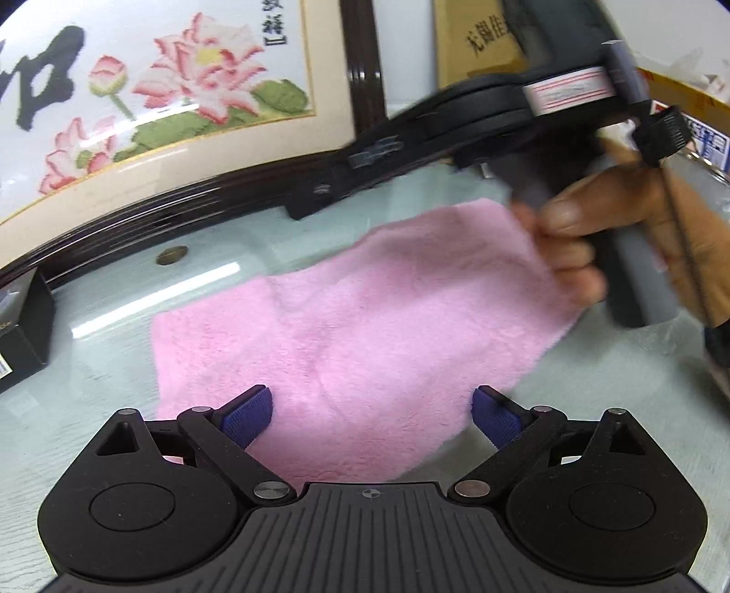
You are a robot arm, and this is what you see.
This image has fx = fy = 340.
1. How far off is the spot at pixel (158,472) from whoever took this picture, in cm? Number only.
5.7
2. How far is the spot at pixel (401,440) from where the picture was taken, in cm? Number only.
14.4
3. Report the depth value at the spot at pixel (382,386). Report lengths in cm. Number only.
16.7
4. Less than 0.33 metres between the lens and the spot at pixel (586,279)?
Yes
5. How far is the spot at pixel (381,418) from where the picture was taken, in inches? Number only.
6.0
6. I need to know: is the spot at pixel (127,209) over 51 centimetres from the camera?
No
